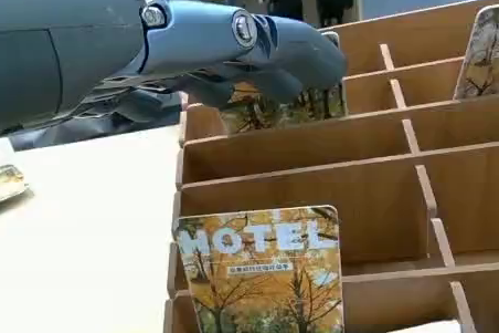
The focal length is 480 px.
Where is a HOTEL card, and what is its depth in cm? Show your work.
Location: (261, 277)
Edge pixels: (188, 285), (340, 270)
Span in pixels = sqrt((340 - 188)**2 + (285 - 270)**2) = 153 px
Actual span ~ 5.4 cm
Distance from the camera = focal length * actual span / span in pixels = 480 * 5.4 / 153 = 16.9 cm
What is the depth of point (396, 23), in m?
0.227
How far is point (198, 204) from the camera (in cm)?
20.8
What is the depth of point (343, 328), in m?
0.174
